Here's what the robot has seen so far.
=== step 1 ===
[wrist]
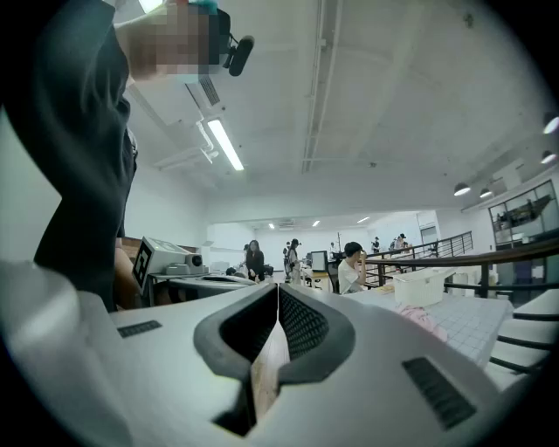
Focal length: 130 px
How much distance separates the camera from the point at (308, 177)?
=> I'd estimate 3.68 metres.
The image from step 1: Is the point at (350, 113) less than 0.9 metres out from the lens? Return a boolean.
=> False
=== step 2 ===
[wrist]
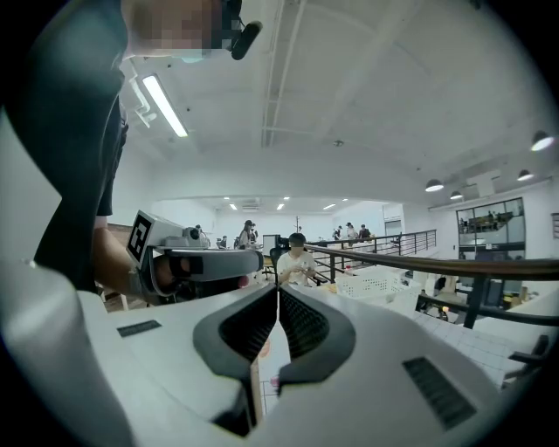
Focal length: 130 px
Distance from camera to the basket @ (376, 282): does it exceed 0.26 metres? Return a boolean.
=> True
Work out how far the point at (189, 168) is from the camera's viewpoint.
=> The point at (189, 168) sits about 2.86 metres away.
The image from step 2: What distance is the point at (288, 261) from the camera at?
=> Estimated at 1.50 metres.
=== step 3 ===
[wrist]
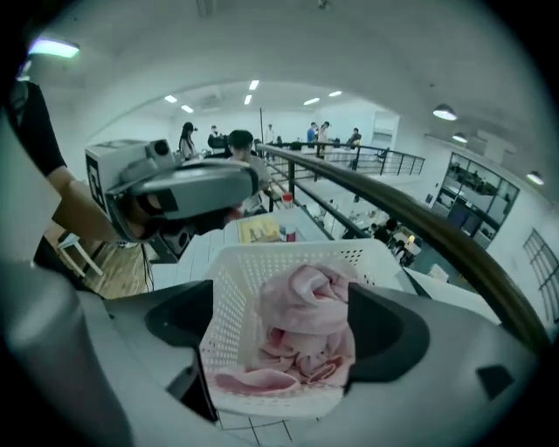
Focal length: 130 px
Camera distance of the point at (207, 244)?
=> The depth is 0.54 metres.
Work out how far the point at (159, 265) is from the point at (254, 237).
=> It comes to 0.44 metres.
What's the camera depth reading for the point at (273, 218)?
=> I'd say 0.63 metres.
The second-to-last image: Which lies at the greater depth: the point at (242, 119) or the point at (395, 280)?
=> The point at (242, 119) is the farther one.
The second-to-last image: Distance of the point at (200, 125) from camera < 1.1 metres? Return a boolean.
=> False
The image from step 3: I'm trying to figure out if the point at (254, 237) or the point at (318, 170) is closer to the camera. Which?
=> The point at (254, 237) is nearer.
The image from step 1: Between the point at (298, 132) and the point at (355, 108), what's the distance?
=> About 1.19 metres apart.
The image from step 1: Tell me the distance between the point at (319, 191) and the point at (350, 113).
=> Roughly 2.10 metres.
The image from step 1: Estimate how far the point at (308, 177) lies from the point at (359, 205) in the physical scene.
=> Just about 1.68 metres.
